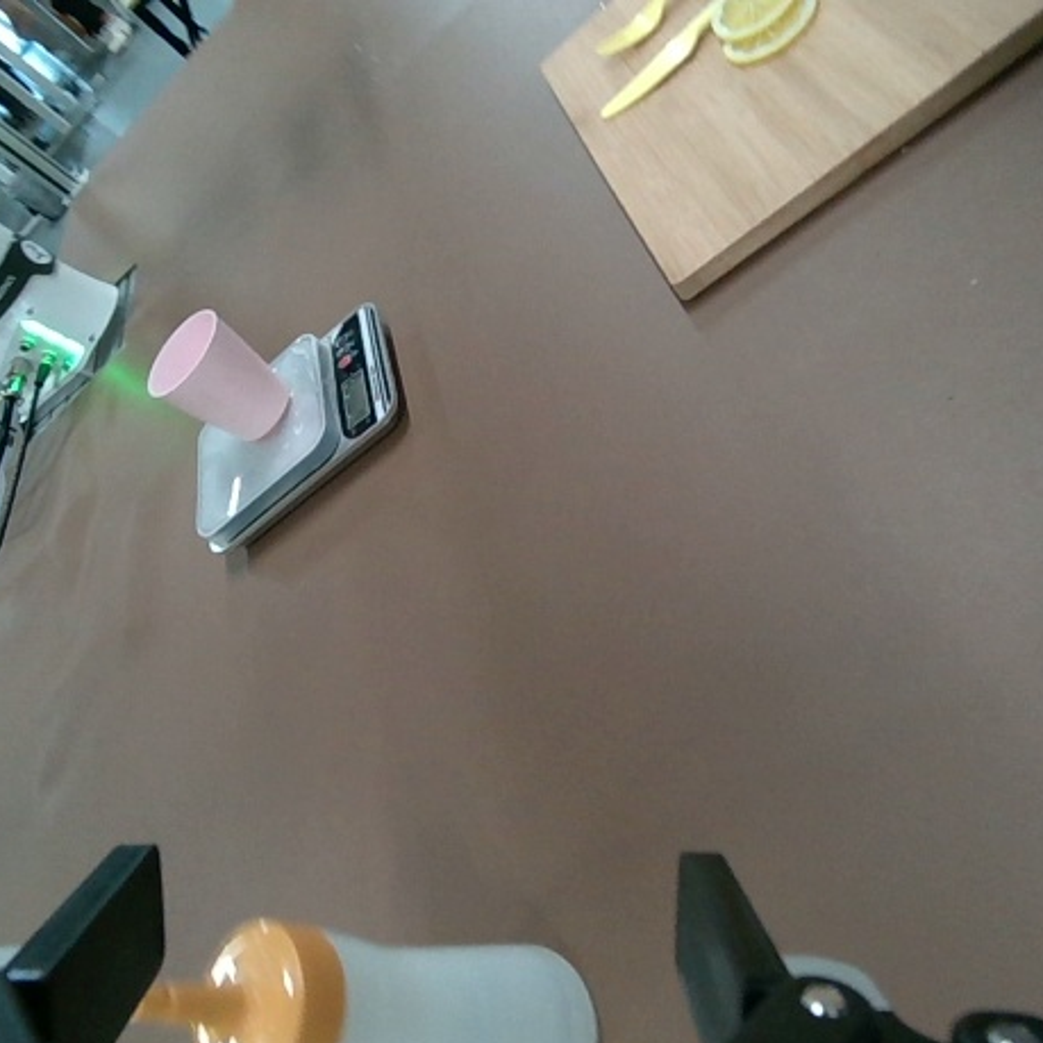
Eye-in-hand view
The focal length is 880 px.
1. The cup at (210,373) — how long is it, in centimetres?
10.4 centimetres
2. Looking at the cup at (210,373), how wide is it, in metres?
0.065 metres
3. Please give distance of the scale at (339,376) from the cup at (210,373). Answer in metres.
0.105 metres
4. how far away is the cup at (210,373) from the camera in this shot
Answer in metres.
0.625 metres
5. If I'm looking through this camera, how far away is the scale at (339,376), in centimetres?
68.9 centimetres
